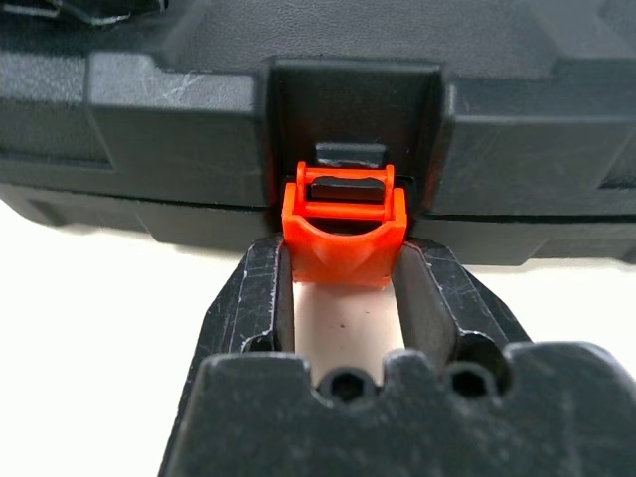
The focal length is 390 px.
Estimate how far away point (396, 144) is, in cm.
9.0
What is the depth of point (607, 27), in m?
0.082
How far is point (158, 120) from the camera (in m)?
0.079
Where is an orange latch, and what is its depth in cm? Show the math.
Location: (325, 257)
Edges: (282, 222), (406, 226)
Apparent size = sqrt((406 - 282)^2 + (226 - 222)^2) = 124 px
Real size ≈ 2.8 cm
Depth = focal length * real size / apparent size = 390 * 2.8 / 124 = 8.8 cm
